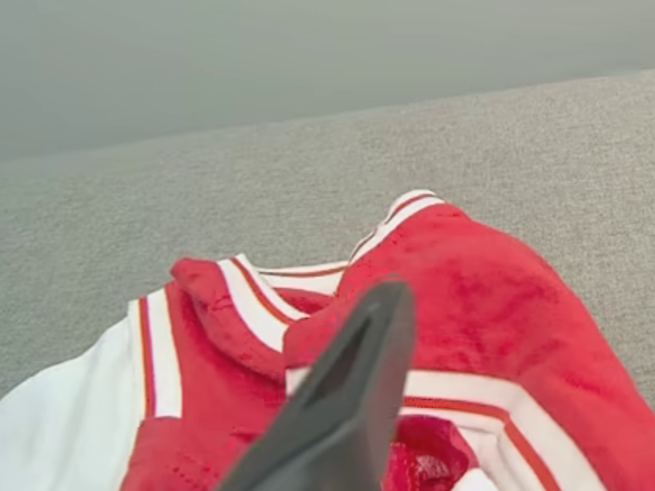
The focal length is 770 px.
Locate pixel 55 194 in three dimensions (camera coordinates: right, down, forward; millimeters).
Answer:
(-147, -29, 483)

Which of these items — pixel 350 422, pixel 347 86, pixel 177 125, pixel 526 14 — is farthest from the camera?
pixel 177 125

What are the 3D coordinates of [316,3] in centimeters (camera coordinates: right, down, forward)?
(-0.8, -19.9, 65.3)

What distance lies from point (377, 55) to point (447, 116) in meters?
0.234

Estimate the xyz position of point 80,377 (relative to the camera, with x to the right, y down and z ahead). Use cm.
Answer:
(-9.3, 5.2, 33.5)

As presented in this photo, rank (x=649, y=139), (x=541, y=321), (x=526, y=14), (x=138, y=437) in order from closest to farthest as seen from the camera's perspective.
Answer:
1. (x=541, y=321)
2. (x=138, y=437)
3. (x=649, y=139)
4. (x=526, y=14)

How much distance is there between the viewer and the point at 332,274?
1.075ft

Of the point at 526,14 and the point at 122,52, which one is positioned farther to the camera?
the point at 122,52

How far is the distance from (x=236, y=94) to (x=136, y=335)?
430 millimetres

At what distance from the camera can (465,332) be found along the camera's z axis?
0.246 metres

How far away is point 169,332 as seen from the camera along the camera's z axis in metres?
0.331

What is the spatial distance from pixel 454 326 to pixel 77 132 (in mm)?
634

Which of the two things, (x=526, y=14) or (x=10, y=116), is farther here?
(x=10, y=116)

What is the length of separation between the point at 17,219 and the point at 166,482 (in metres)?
0.255

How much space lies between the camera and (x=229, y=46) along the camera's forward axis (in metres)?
0.701

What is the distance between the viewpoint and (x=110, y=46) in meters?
0.733

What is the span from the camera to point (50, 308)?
385 millimetres

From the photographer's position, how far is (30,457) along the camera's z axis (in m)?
0.305

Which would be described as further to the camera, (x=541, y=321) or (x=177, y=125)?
(x=177, y=125)

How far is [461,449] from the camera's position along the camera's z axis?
207 mm

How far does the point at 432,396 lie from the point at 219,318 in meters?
0.116

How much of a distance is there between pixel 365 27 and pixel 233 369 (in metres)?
0.423

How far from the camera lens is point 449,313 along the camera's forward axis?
0.251 metres
